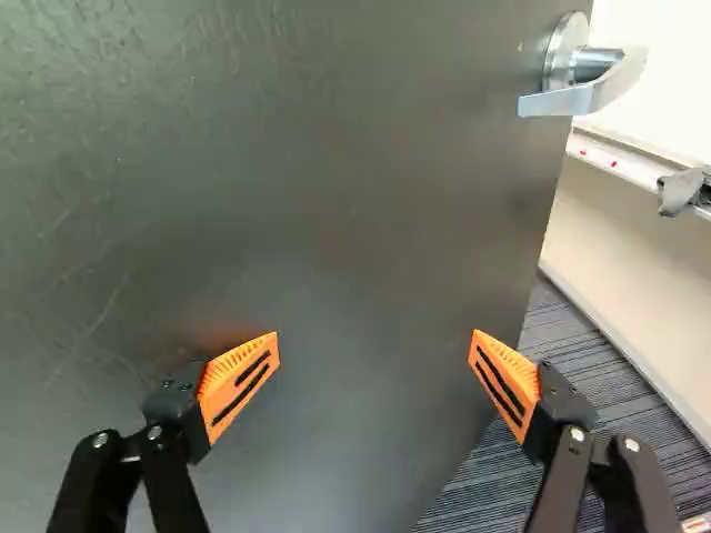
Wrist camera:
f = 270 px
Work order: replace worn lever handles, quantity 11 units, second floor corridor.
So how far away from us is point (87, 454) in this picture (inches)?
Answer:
Approx. 4 in
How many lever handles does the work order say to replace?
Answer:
The work order says to replace 11 units.
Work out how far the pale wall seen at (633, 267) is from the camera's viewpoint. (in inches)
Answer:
Approx. 34 in
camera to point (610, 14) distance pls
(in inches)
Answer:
Approx. 24 in
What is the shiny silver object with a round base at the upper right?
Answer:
A door handle
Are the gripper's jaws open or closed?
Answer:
The gripper's jaws are open.
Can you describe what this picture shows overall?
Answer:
A large dark grey panel with scuffs and a shiny metal lever fills most of the view, and two gripper fingers with orange tips reach in from the bottom. To the right there is a pale wall or board with a ledge, above a striped grey carpet.
